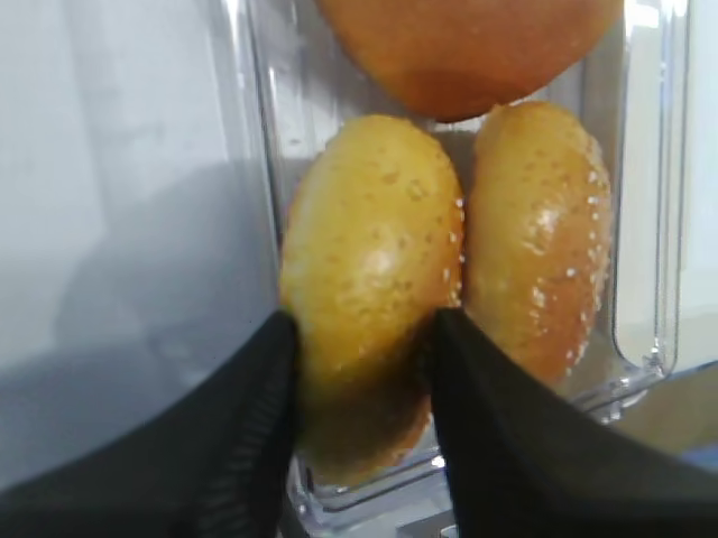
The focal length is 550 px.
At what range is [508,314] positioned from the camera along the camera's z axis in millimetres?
134

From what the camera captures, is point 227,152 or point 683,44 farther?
point 683,44

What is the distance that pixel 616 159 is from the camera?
0.213 metres

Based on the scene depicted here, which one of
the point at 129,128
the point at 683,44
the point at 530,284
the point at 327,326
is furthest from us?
the point at 683,44

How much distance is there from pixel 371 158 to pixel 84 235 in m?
0.088

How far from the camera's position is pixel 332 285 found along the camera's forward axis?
10.9 cm

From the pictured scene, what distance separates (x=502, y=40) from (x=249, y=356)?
0.114 metres

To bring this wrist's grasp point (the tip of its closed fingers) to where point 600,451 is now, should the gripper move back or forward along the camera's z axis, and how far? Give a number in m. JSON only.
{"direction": "back", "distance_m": 0.056}

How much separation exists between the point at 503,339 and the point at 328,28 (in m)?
0.105

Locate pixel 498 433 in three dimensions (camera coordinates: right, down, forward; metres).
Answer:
(0.018, 0.025, 0.071)

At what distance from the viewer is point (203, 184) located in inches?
6.41

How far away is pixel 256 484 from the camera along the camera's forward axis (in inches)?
3.05

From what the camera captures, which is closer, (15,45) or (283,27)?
(15,45)

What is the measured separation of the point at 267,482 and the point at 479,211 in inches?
3.08

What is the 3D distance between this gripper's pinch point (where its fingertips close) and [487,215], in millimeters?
47

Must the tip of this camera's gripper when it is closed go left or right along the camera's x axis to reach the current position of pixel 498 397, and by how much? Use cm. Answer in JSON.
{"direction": "right", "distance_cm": 1.9}

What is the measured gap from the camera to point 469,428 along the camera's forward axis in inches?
3.47

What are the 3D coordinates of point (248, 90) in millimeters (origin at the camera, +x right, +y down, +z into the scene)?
(-33, -45, 163)

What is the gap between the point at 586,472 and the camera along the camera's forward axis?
0.059 meters

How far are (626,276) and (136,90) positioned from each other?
202 millimetres

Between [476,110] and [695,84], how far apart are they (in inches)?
4.93

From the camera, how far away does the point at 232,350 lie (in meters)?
0.175

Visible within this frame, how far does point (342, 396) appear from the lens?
0.368 ft

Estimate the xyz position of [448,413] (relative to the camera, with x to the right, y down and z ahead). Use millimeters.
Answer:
(16, 32, 103)

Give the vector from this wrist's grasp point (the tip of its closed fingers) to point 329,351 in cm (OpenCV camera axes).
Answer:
(-0.7, -0.6, -1.1)

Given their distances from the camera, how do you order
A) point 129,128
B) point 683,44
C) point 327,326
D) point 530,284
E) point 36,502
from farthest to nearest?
point 683,44, point 129,128, point 530,284, point 327,326, point 36,502

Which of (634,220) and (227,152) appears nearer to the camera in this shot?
(227,152)
